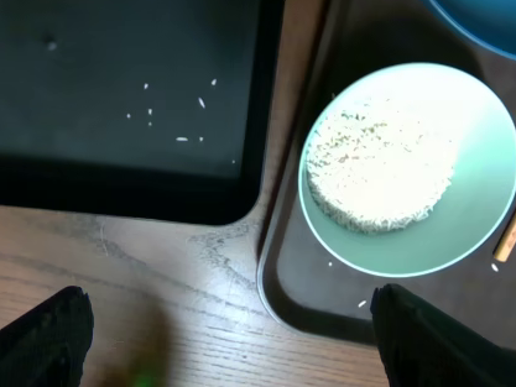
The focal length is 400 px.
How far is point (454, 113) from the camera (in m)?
0.238
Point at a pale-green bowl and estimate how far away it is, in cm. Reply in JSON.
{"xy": [405, 252], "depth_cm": 24.5}
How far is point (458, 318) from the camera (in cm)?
28.8
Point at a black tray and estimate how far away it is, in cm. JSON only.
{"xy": [6, 38], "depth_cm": 24.2}
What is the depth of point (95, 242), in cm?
27.8
